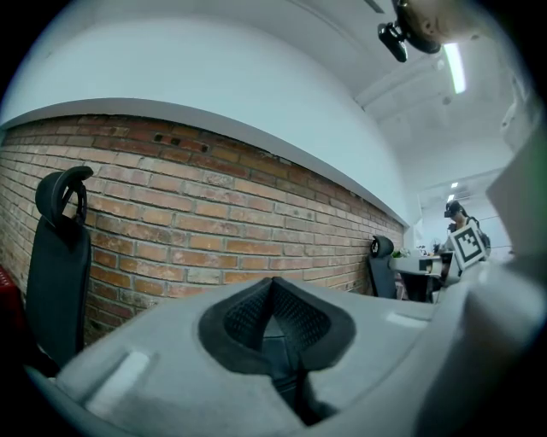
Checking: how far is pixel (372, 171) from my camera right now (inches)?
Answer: 32.4 in
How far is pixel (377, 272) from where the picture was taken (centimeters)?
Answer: 74.1 cm
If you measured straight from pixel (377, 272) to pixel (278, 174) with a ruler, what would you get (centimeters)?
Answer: 95.9 cm
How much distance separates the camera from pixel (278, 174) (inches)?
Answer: 22.7 in
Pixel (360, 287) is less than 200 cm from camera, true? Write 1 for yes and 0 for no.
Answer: 1
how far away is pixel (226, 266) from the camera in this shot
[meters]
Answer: 0.421 m
